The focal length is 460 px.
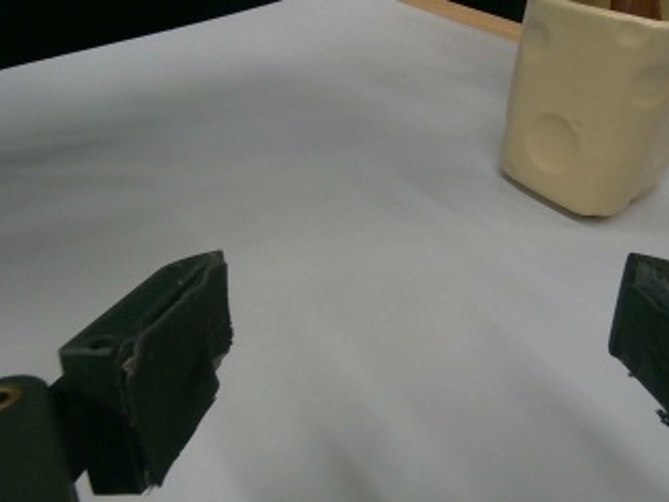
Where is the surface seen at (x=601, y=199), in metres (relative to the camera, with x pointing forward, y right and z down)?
(0.232, 0.144, -0.028)

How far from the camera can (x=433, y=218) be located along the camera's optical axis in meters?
0.263

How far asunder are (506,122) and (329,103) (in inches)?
6.42

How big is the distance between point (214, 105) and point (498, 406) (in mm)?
321

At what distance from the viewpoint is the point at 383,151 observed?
12.52 inches

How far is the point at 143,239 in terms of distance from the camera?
271 mm

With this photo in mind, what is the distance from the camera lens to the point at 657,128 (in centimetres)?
20.4

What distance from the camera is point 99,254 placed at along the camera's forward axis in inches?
10.44

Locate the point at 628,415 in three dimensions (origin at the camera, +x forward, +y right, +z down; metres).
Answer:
(0.170, 0.117, 0.065)

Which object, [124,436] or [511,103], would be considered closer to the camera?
[124,436]

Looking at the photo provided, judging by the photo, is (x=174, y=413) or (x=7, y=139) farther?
(x=7, y=139)

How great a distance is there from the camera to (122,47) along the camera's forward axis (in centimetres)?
49.0

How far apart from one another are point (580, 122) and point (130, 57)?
1.417 feet

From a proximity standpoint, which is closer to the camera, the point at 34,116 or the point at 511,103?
the point at 511,103

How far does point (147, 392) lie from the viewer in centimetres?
6.7

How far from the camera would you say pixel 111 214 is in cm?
29.0

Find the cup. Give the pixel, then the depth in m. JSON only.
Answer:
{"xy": [609, 95], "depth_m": 0.198}

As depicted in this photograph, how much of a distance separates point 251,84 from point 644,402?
37.1cm
